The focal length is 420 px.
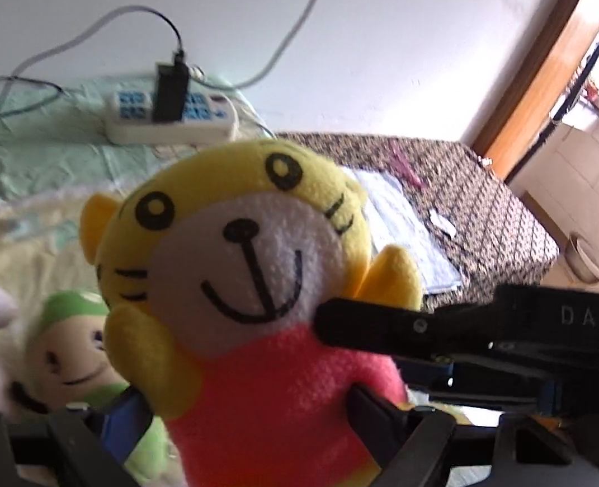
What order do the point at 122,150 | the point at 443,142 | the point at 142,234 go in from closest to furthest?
the point at 142,234
the point at 122,150
the point at 443,142

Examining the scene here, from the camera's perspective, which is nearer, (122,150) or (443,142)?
(122,150)

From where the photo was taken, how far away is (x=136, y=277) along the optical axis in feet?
0.406

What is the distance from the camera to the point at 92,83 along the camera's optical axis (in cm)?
54.2

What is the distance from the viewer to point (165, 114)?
1.489 feet

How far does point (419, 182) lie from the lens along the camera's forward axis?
3.023 feet

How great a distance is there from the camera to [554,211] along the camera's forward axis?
2.215m

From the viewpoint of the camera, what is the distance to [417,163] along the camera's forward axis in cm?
98.6

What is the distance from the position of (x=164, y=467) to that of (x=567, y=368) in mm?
238

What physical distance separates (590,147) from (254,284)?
2552 mm

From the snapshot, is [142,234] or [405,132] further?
[405,132]

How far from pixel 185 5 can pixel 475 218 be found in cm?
75.3

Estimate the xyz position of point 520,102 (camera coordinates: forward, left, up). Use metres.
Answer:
(1.124, -0.698, 0.453)

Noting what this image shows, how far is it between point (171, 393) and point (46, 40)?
1.869 ft

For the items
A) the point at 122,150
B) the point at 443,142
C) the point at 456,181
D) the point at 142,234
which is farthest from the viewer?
the point at 443,142

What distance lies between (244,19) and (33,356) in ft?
1.973

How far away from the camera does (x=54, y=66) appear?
1.626 ft

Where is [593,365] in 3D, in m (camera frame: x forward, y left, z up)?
(0.106, -0.097, -0.036)

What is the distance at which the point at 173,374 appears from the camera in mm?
124

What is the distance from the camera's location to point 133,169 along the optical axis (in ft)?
1.442

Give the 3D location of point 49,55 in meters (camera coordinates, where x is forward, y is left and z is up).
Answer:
(0.477, 0.347, 0.282)

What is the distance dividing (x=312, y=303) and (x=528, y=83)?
50.47 inches

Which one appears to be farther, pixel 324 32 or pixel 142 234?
pixel 324 32
